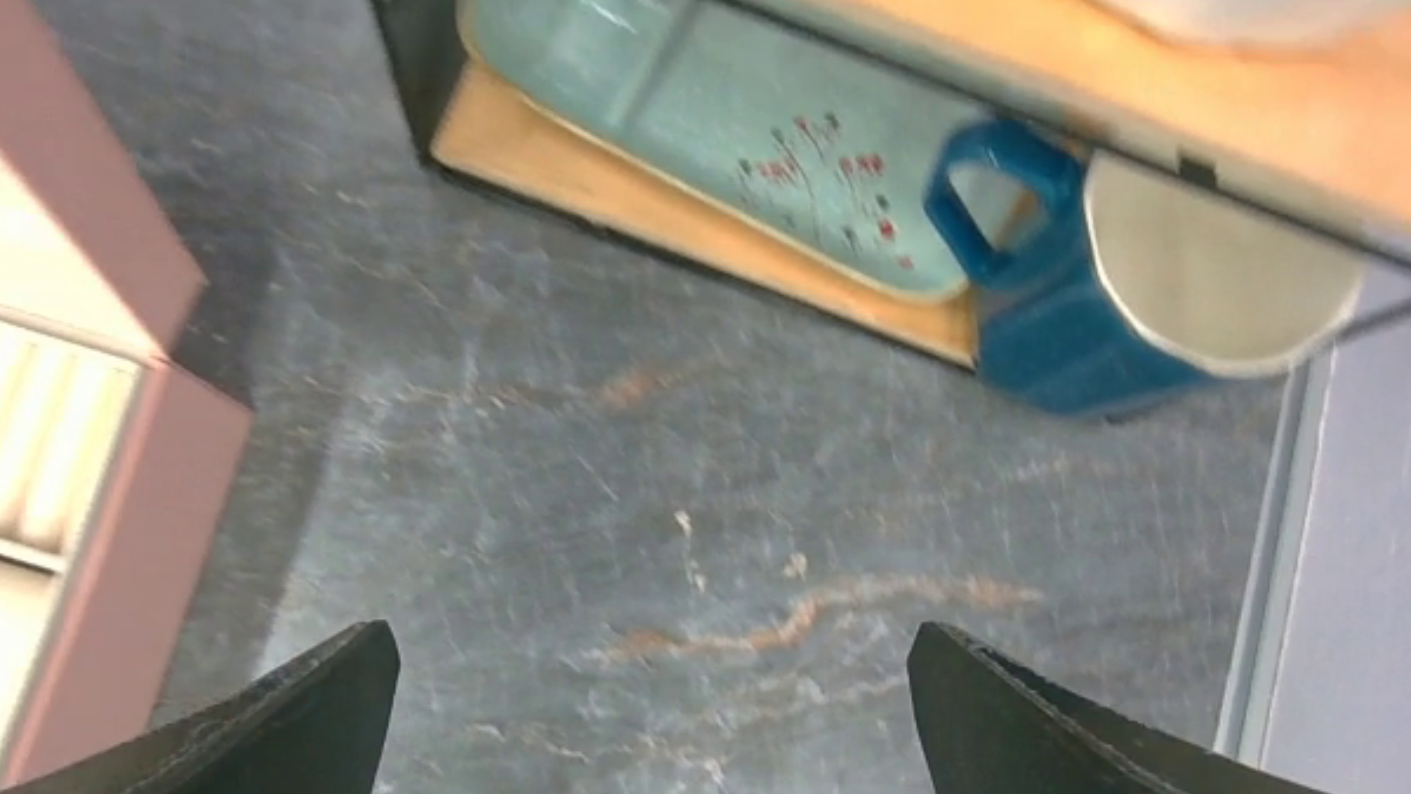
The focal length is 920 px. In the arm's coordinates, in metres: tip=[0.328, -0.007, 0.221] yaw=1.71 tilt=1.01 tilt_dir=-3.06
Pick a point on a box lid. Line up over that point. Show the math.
Box lid: at (15, 239)
Going straight down, the gripper lands at: (609, 650)
Offset right in the picture ≈ -0.172 m
Offset up in the picture ≈ 0.116 m
Picture right, in the arm's axes = (cos(yaw), sin(yaw)) = (cos(1.71), sin(1.71)) = (-0.139, 0.990)
Picture up, in the arm's axes = (-sin(yaw), cos(yaw)) = (-0.990, -0.139)
Move = offset right × picture right + offset up × picture up = -0.172 × (-0.139, 0.990) + 0.116 × (-0.990, -0.139) = (-0.091, -0.186) m
Goal = tip + move = (0.328, -0.007) + (-0.091, -0.186) = (0.237, -0.193) m
Length of the move = √((-0.091)² + (-0.186)²) = 0.207 m
Lined up to begin with (within 0.02 m)? 0.207 ≥ 0.02, so no
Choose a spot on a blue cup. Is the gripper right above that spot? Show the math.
Blue cup: at (1145, 290)
Going straight down, the gripper lands at: (609, 650)
Offset right in the picture ≈ 0.142 m
Offset up in the picture ≈ 0.095 m
Picture right, in the arm's axes = (cos(yaw), sin(yaw)) = (cos(1.71), sin(1.71)) = (-0.139, 0.990)
Picture up, in the arm's axes = (-sin(yaw), cos(yaw)) = (-0.990, -0.139)
Move = offset right × picture right + offset up × picture up = 0.142 × (-0.139, 0.990) + 0.095 × (-0.990, -0.139) = (-0.114, 0.127) m
Goal = tip + move = (0.328, -0.007) + (-0.114, 0.127) = (0.214, 0.120) m
Length of the move = √((-0.114)² + 0.127²) = 0.171 m
Lined up (within 0.02 m)? 0.171 ≥ 0.02, so no
